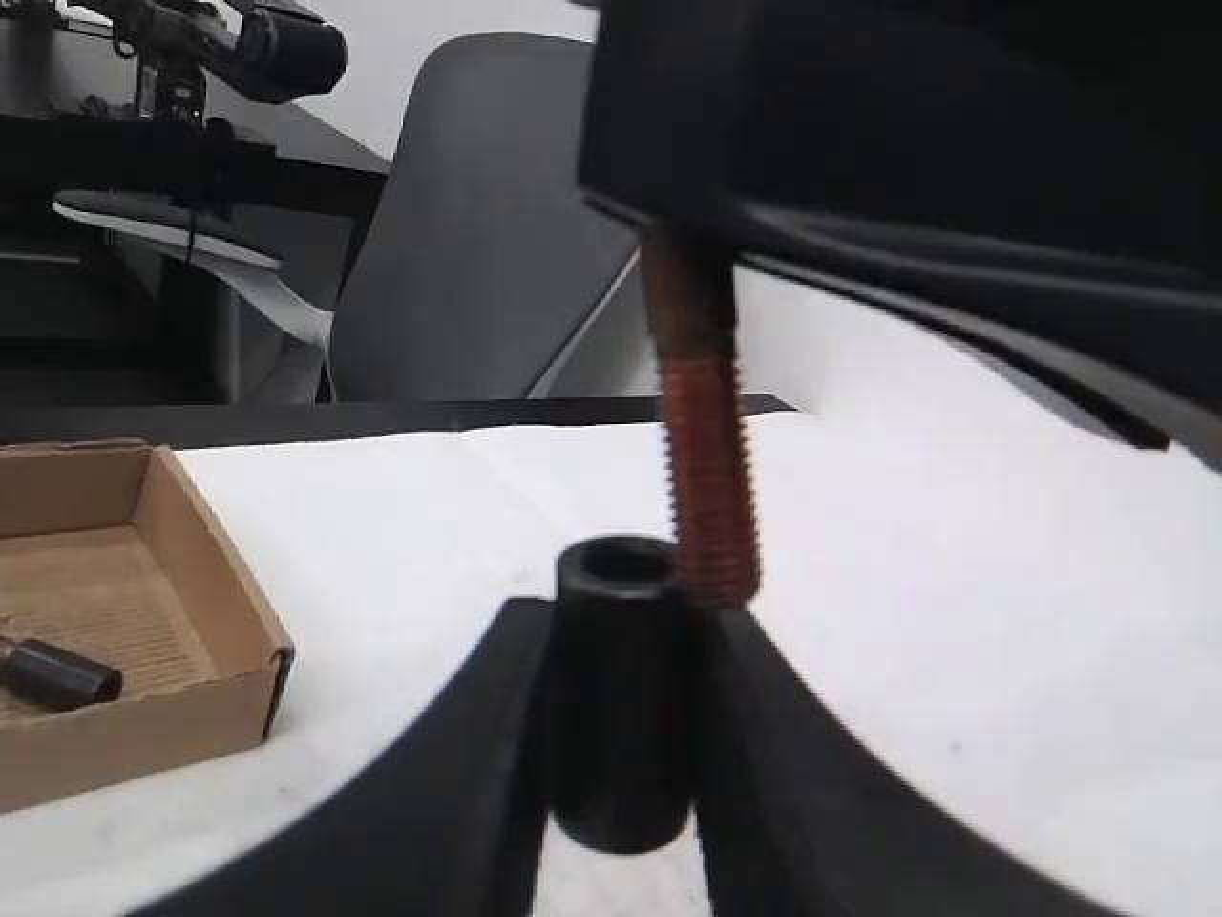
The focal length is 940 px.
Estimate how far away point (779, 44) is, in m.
0.079
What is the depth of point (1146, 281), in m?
0.075
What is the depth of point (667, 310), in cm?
9.6
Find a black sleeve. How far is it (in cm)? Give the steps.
Location: (623, 726)
Opposite edges: (613, 854), (629, 538)
Apparent size = sqrt((629 - 613)^2 + (854 - 538)^2) = 316 px
True size ≈ 3.6 cm
Depth = focal length * true size / apparent size = 940 * 3.6 / 316 = 10.7 cm
